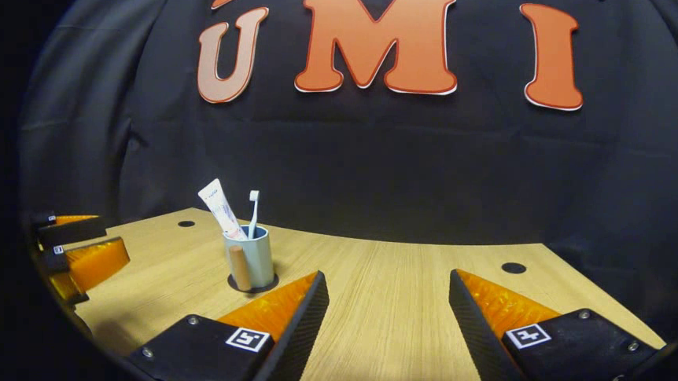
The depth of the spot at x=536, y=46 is 309 mm.
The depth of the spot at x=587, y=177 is 359 mm.
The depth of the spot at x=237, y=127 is 534 mm.
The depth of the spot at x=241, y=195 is 599 mm.
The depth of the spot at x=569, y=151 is 356 mm.
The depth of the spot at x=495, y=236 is 483 mm.
